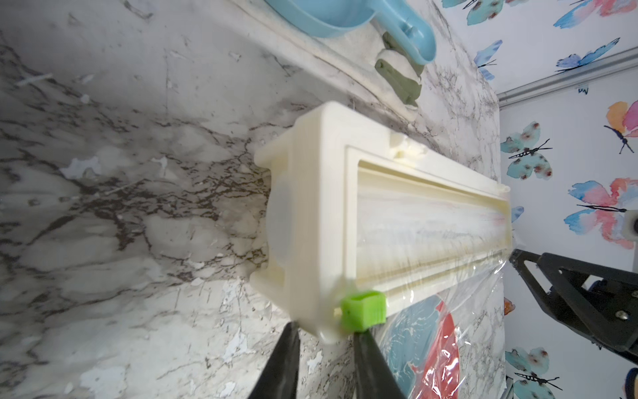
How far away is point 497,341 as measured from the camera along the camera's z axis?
53.3 cm

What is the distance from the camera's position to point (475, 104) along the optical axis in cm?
48.2

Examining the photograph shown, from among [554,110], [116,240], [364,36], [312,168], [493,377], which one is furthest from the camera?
[554,110]

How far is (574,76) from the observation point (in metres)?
0.550

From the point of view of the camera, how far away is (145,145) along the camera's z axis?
113 millimetres

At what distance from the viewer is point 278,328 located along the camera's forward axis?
0.514ft

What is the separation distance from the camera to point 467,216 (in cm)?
19.8

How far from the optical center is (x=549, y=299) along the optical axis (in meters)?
0.224

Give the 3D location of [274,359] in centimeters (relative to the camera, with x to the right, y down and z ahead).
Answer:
(-1.5, 4.6, 7.0)

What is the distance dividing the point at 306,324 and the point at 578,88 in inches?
34.17

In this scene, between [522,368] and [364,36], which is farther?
[522,368]

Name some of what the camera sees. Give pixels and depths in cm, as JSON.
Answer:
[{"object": "cream dispenser box", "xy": [311, 214], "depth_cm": 8.3}]

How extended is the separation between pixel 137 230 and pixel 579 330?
332 millimetres

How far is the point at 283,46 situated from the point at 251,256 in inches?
5.65

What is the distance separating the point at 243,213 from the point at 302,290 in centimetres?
7.8

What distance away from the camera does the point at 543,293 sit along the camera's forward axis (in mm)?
238

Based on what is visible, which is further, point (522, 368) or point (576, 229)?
point (522, 368)

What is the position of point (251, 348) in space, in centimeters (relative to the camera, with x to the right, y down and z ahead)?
(-4.6, 8.7, 14.4)
